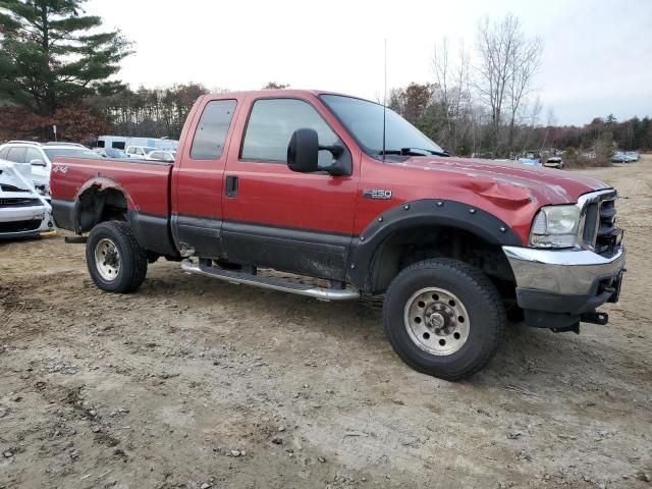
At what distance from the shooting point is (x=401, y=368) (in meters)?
3.73

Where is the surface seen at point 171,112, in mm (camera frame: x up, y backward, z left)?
(14820, -56969, 17337)

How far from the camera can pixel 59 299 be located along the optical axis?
5242 millimetres

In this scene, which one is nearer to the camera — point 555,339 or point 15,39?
point 555,339

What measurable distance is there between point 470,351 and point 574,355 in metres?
1.35

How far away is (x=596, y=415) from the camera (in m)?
3.16

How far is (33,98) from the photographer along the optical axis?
36.3 meters

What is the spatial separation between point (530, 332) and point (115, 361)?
11.5 feet

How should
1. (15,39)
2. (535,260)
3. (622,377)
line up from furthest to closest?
1. (15,39)
2. (622,377)
3. (535,260)

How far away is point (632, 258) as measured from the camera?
790 cm

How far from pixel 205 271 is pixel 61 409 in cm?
194

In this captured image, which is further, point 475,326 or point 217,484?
point 475,326

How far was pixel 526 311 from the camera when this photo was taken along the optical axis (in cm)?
333

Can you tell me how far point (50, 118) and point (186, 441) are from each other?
3955 centimetres

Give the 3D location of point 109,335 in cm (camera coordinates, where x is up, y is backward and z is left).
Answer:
(-76, -423, 180)

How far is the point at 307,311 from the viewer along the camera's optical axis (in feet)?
16.3

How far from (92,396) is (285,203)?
6.38 ft

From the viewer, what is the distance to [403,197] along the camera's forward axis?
3.56 metres

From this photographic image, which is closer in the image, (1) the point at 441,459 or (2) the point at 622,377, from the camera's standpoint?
(1) the point at 441,459

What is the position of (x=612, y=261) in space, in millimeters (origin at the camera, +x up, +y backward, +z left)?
(-110, -3314, -1874)

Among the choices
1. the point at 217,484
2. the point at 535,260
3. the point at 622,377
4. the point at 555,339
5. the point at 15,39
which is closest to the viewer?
the point at 217,484

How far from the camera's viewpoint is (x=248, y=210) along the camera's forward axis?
4.33m

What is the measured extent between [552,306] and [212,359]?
241 centimetres
